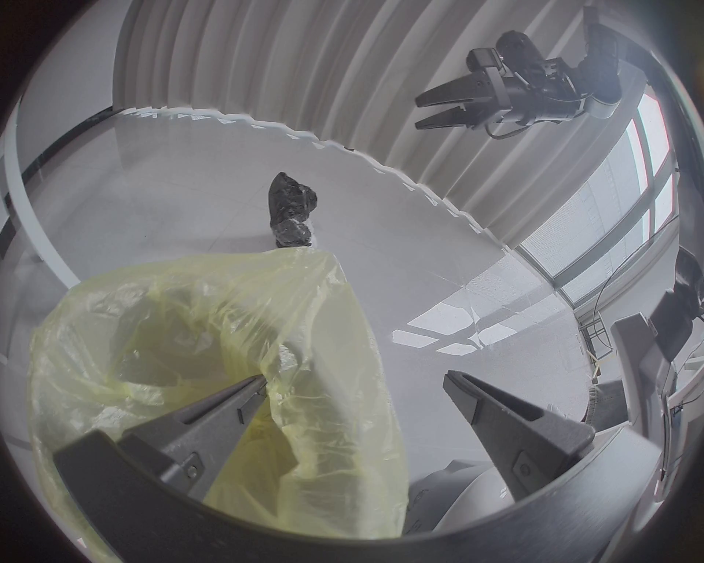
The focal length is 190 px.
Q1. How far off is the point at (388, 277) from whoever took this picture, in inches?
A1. 22.5 inches.

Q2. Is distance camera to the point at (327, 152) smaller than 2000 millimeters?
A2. Yes.

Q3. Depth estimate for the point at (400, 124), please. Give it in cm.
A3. 86.0 centimeters.

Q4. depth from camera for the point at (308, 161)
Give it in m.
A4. 0.798 meters.

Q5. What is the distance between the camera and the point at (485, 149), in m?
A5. 0.860 meters.

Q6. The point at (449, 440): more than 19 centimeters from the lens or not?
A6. Yes.

